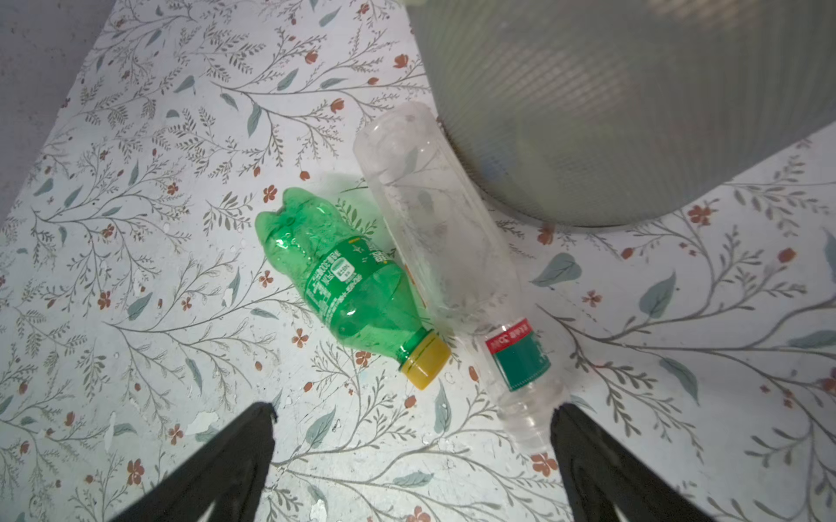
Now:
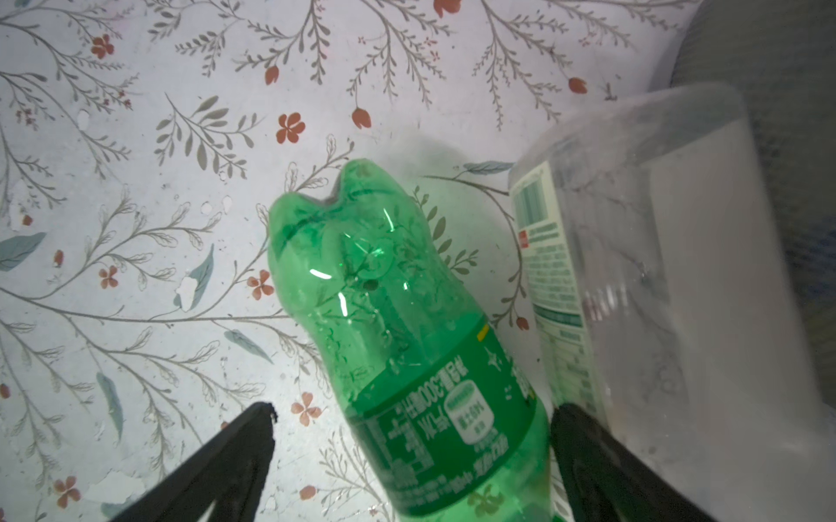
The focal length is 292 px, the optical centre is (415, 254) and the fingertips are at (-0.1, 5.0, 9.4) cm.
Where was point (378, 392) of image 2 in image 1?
[307, 276]
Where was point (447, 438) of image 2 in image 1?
[334, 281]
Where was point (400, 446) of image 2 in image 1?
[318, 294]
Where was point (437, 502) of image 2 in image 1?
[336, 310]
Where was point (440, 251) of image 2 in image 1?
[356, 226]
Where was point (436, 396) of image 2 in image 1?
[327, 267]
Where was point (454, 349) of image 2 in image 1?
[334, 247]
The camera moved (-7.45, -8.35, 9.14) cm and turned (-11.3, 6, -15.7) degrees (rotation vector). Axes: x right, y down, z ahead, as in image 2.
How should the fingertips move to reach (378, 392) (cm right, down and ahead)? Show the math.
In image 1: (307, 276)
Lens distortion: small
With the camera's turn undone = (307, 276) rotated by (11.3, -6, 15.7) degrees = (275, 182)
Parallax in y = 182 - 392 = -210 px
Pixels from centre = 182 - 254 = -72 px
Depth = (focal length * move down - pixels from centre * move ahead) / parallax = (292 * (-8.35) - (-72) * 9.14) / (-210) = (-2438.2 - (-658.08)) / (-210) = -1780.12 / (-210) = 8.5 cm
Right of the camera ~ -1.1 cm
Down from the camera ~ 3.8 cm
From the fingertips = (right, down, depth) - fingertips = (-1.1, 3.8, 8.5) - (-0.1, 5.0, 9.4) = (-1.0, -1.2, -0.9) cm
If I closed now, would that point be between the fingertips? maybe
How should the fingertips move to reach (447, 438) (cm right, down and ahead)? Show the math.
In image 1: (334, 281)
Lens distortion: small
With the camera's turn undone = (334, 281) rotated by (11.3, -6, 15.7) degrees = (303, 195)
Parallax in y = 195 - 438 = -243 px
Pixels from centre = 195 - 254 = -59 px
Depth = (focal length * move down - pixels from centre * move ahead) / parallax = (292 * (-8.35) - (-59) * 9.14) / (-243) = (-2438.2 - (-539.26)) / (-243) = -1898.94 / (-243) = 7.8 cm
Right of the camera ~ 0.9 cm
Down from the camera ~ 4.6 cm
From the fingertips = (right, down, depth) - fingertips = (0.9, 4.6, 7.8) - (-0.1, 5.0, 9.4) = (1.0, -0.4, -1.6) cm
If I closed now, would that point be between the fingertips? maybe
